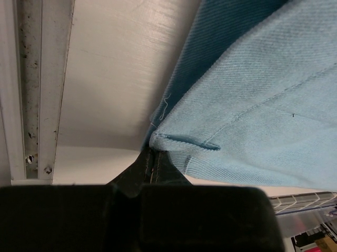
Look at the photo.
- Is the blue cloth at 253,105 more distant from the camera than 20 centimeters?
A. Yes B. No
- B. No
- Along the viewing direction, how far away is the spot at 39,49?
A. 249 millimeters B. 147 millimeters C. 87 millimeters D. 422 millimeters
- C. 87 millimeters
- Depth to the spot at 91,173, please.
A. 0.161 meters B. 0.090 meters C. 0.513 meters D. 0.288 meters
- A. 0.161 meters
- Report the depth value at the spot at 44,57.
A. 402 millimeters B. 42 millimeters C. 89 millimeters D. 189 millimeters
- C. 89 millimeters
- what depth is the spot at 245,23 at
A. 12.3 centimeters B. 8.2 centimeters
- B. 8.2 centimeters
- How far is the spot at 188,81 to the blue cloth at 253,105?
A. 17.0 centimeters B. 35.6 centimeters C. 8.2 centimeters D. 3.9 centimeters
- D. 3.9 centimeters
